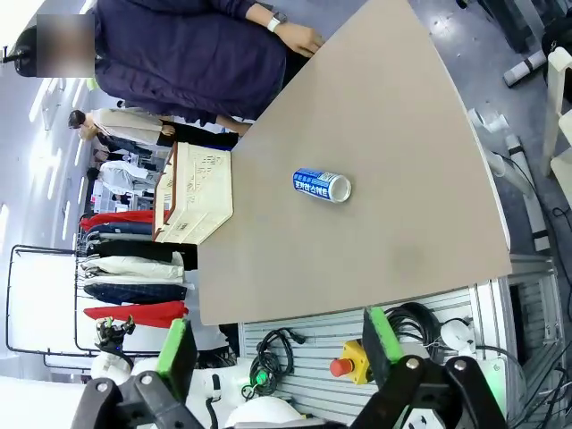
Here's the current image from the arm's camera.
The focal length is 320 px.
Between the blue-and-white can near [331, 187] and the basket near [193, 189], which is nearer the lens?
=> blue-and-white can
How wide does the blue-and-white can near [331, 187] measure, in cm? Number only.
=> 4.7
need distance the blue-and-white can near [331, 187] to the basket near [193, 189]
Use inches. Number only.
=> 22.9
